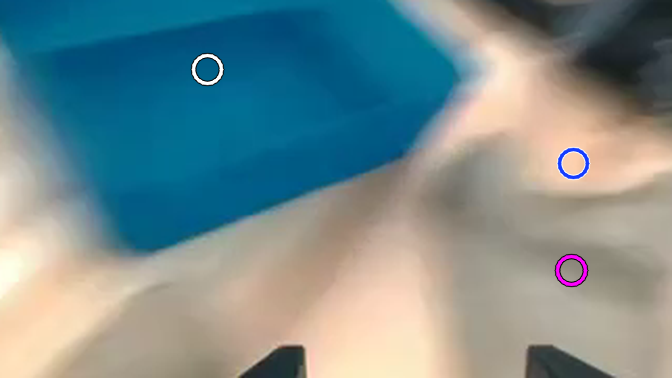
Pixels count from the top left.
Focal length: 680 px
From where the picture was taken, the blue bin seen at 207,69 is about 471 mm away.
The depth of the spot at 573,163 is 522 mm.
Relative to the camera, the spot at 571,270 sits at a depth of 440 mm.
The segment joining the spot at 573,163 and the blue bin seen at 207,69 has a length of 281 mm.
